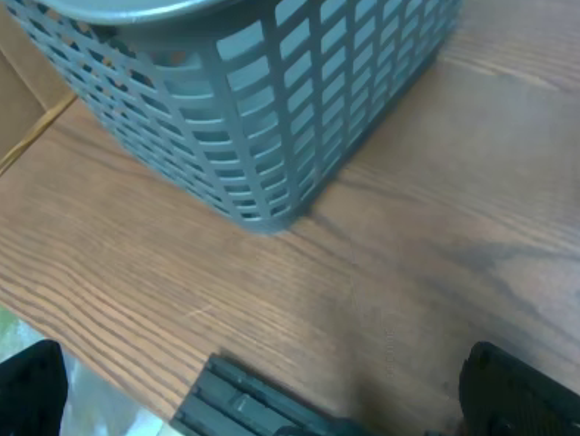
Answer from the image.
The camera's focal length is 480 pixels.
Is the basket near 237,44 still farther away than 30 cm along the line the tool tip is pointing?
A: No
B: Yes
A
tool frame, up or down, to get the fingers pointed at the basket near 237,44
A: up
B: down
A
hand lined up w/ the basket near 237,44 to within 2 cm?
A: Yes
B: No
B
